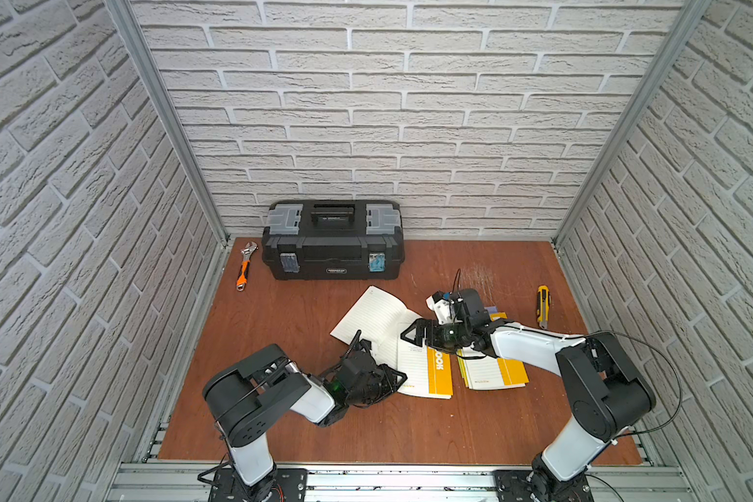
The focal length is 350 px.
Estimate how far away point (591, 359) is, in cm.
53.6
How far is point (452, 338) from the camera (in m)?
0.813
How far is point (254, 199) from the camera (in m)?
1.153
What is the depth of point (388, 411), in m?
0.865
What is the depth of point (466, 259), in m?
1.179
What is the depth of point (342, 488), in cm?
77.0
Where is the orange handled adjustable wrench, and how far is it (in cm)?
(242, 275), 110.9 cm
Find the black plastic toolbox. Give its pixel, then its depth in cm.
(302, 239), 98.0 cm
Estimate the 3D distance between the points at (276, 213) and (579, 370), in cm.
86.3
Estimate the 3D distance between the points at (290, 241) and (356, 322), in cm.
29.4
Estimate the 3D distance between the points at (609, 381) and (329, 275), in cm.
75.1
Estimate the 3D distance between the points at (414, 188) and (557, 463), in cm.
80.8
